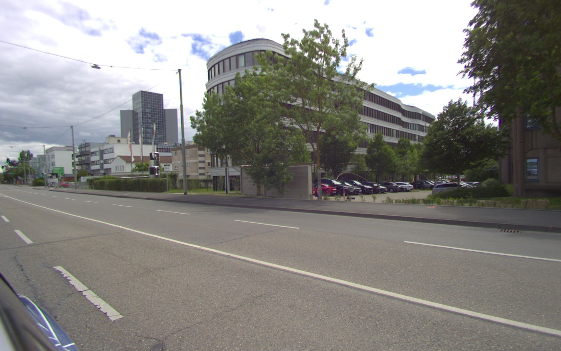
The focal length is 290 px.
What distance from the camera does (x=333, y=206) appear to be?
43.9ft

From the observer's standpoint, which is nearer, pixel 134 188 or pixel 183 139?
pixel 183 139

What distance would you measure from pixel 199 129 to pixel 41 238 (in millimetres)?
15620

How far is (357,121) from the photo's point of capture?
1651 cm

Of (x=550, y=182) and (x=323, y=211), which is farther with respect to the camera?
(x=550, y=182)

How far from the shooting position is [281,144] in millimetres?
19335

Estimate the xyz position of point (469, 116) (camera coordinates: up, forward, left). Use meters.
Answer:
(4.65, 24.23, -16.03)

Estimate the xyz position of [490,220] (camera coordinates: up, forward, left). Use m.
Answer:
(-1.31, 8.65, -6.35)

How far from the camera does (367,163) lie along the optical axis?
165 ft

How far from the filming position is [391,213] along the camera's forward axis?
1047cm

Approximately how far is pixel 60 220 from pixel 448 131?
2667 centimetres

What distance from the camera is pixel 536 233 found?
725cm

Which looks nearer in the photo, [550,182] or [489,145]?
[550,182]

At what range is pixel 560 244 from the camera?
19.9 feet

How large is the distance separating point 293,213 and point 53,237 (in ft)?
27.1

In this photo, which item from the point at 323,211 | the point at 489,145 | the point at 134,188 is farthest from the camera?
the point at 134,188

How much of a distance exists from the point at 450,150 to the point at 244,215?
19.8 metres

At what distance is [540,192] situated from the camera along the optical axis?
785 inches

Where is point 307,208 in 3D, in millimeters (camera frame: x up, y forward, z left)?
(-1489, 13054, -1389)

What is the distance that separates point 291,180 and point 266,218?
8.36 m

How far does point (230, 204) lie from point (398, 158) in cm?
4595

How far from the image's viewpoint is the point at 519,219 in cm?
843

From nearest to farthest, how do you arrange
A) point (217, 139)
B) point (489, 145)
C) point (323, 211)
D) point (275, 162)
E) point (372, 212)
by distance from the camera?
point (372, 212), point (323, 211), point (275, 162), point (217, 139), point (489, 145)
